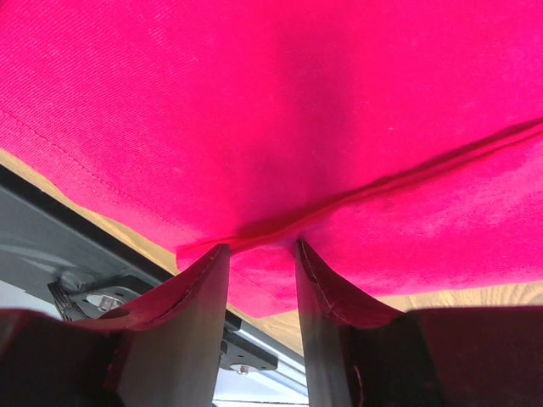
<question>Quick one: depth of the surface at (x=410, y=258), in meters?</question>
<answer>approximately 0.145 m</answer>
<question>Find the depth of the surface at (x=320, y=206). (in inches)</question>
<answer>approximately 5.2 in</answer>
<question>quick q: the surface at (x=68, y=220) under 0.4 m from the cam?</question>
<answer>yes</answer>
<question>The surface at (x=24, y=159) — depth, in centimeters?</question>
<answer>approximately 13.1 cm</answer>
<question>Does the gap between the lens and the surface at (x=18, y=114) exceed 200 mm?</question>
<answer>no</answer>
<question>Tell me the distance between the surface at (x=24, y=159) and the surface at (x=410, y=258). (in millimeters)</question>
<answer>approximately 164 mm</answer>
